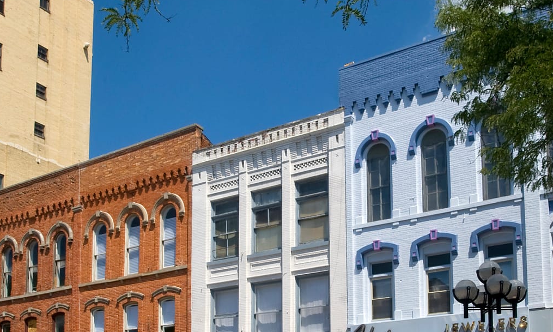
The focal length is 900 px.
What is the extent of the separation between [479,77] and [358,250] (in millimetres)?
11783

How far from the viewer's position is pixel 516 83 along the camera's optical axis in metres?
13.4

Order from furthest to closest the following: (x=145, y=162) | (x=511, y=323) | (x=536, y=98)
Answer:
1. (x=145, y=162)
2. (x=511, y=323)
3. (x=536, y=98)

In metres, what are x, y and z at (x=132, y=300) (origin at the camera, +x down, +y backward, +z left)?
(4.89, -32.79, 5.21)

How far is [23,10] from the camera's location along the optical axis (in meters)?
56.8

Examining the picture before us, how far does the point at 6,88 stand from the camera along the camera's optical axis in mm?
54443

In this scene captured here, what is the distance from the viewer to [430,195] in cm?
2590

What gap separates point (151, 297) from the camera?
32113 mm

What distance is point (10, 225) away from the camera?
38.6m

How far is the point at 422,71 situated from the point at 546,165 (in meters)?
11.7

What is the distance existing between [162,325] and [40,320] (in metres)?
6.99

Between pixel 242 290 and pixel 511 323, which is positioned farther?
pixel 242 290

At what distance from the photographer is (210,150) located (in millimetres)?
31385

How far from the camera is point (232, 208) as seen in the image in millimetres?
30749

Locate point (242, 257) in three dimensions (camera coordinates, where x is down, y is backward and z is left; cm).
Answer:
(301, -2957, 110)

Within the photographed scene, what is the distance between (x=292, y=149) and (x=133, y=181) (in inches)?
290

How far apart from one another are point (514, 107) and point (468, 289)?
21.2 feet

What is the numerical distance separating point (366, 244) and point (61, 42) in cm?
3723

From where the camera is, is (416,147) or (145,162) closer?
(416,147)

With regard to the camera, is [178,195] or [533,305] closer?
[533,305]

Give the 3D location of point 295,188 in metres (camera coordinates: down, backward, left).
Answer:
(0.72, -28.98, -0.60)

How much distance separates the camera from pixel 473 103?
16129 millimetres

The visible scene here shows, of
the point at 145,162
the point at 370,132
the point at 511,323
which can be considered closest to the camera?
the point at 511,323
